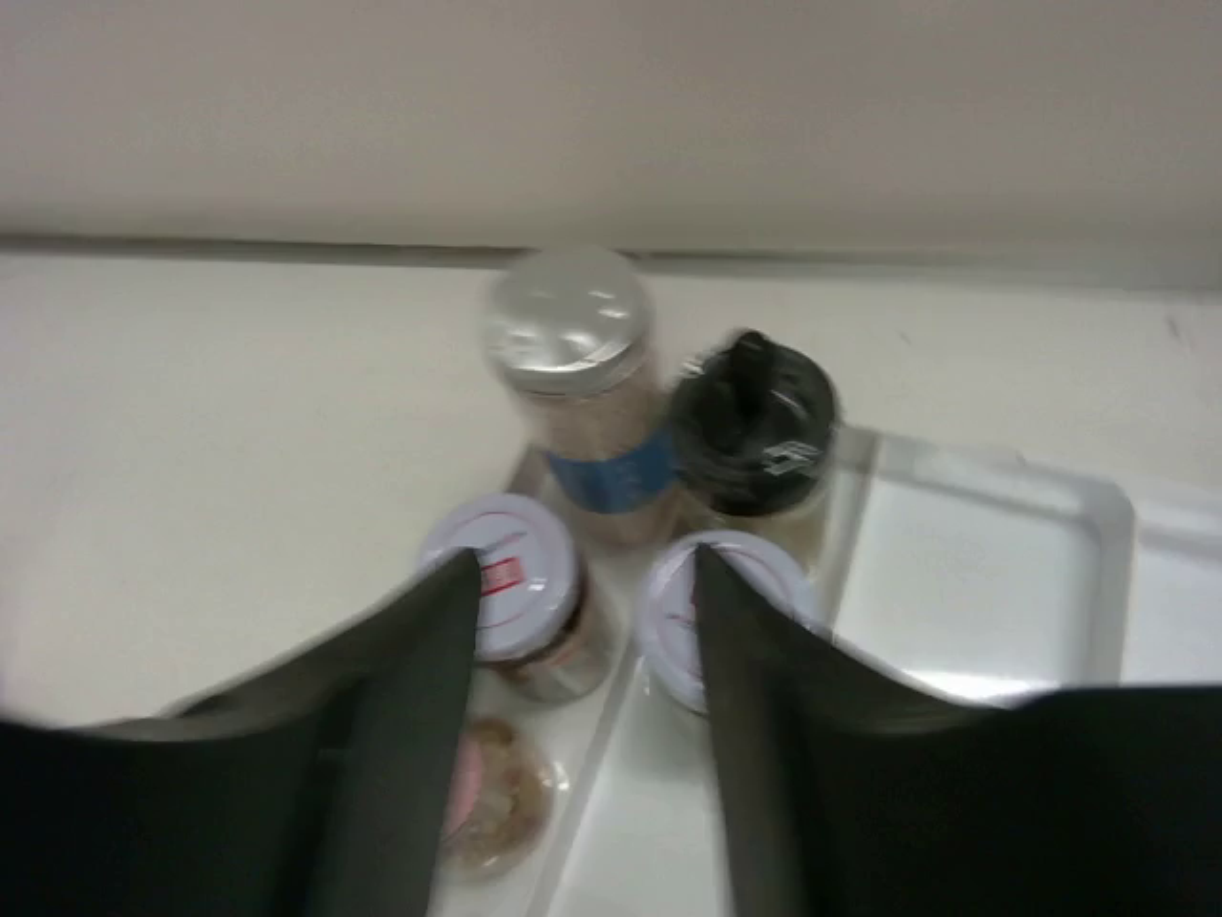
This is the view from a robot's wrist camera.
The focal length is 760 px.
- For a two-finger grasp, how wide is the silver-lidded jar at (569, 310) (cm)?
- 5.0 centimeters
- In this picture, how far from the camera is the white divided tray (cm)?
- 33.2 centimeters
